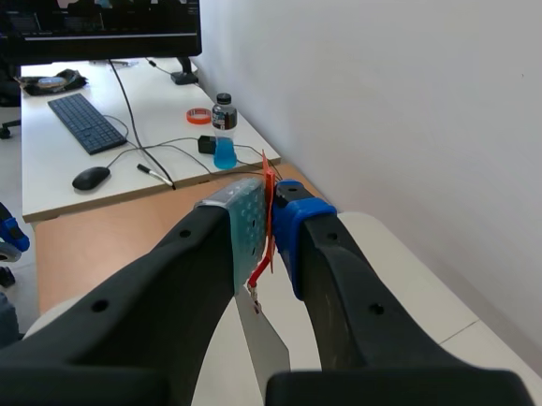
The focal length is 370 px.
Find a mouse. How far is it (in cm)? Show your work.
Pixel: (88, 180)
Endpoints: (75, 188), (107, 167)
Size in the image = √((107 - 75)² + (188 - 167)²) = 38 px
Physical size ≈ 9.5 cm
Depth = focal length × physical size / size in the image = 370 × 9.5 / 38 = 92.5 cm
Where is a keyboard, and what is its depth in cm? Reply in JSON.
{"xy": [81, 119], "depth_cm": 120.0}
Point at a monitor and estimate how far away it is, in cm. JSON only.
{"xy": [65, 11], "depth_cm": 109.9}
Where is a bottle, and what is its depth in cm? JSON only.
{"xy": [223, 112], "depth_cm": 98.4}
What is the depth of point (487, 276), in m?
0.653
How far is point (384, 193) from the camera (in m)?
0.836
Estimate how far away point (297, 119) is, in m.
1.083
